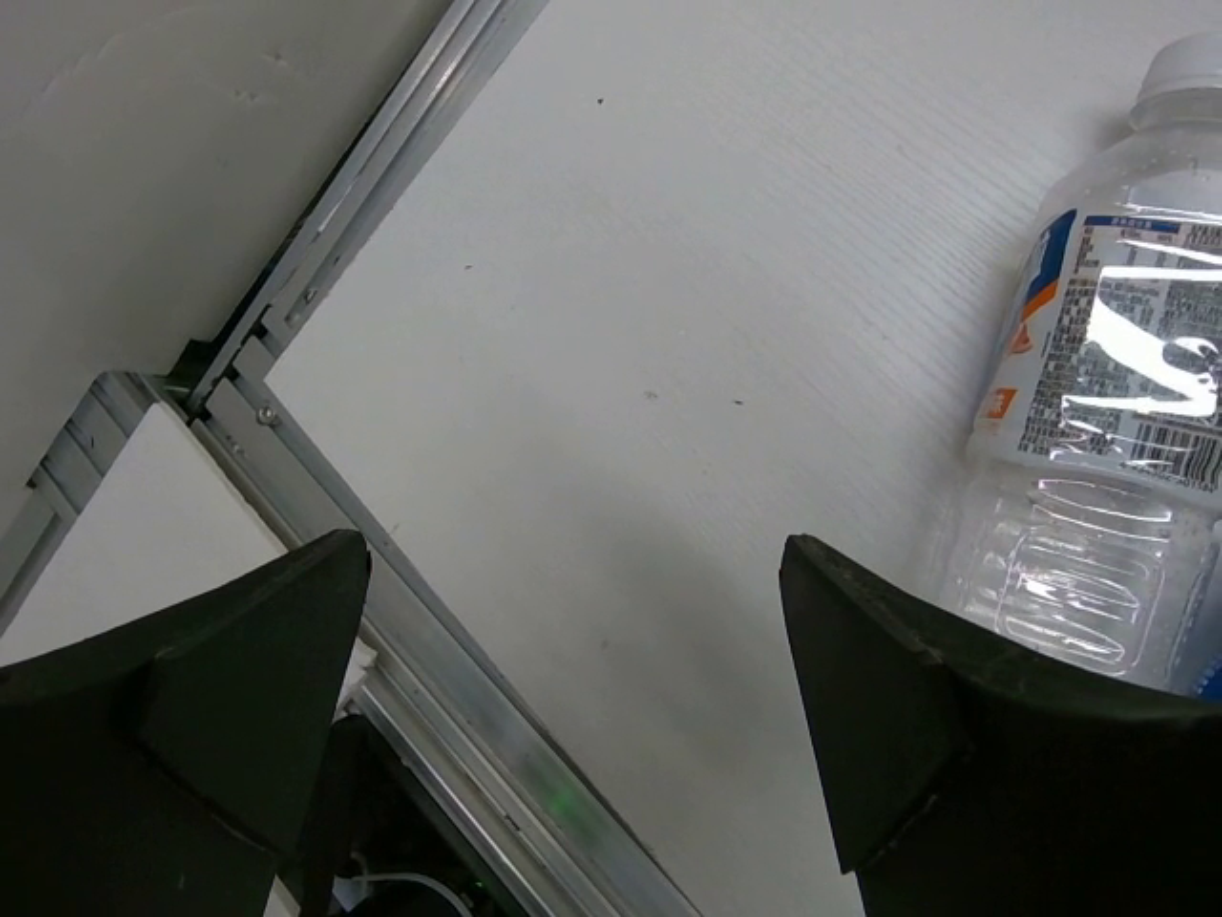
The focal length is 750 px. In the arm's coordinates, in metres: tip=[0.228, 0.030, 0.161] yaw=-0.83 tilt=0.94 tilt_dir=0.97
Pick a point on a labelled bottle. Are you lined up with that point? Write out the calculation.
Labelled bottle: pixel (1127, 363)
Spot straight below the gripper: (705, 516)
Error right in the image ≈ 0.124 m
Error up in the image ≈ 0.044 m
Image right, in the arm's axes = (cos(yaw), sin(yaw)) = (cos(-0.83), sin(-0.83)) = (0.675, -0.738)
Image up, in the arm's axes = (-sin(yaw), cos(yaw)) = (0.738, 0.675)
Move = error right × image right + error up × image up = 0.124 × (0.675, -0.738) + 0.044 × (0.738, 0.675) = (0.116, -0.062) m
New position = tip + move = (0.228, 0.030) + (0.116, -0.062) = (0.344, -0.032) m
Length of the move = √(0.116² + (-0.062)²) = 0.132 m
Lined up (within 0.02 m)? 0.132 ≥ 0.02, so no
